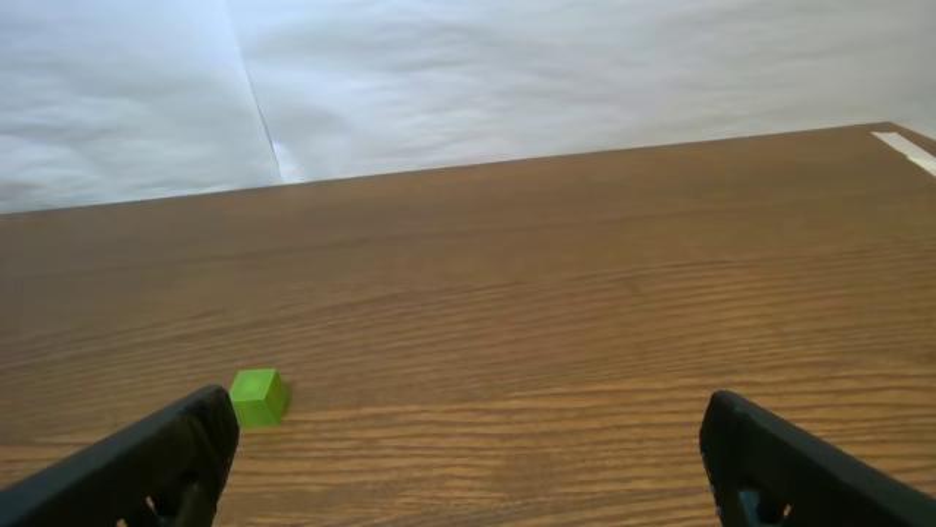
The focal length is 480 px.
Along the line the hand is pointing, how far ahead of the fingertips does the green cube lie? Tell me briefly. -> 13.2 cm or so.
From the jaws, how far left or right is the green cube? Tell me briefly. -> Best guess: 14.2 cm to the left.
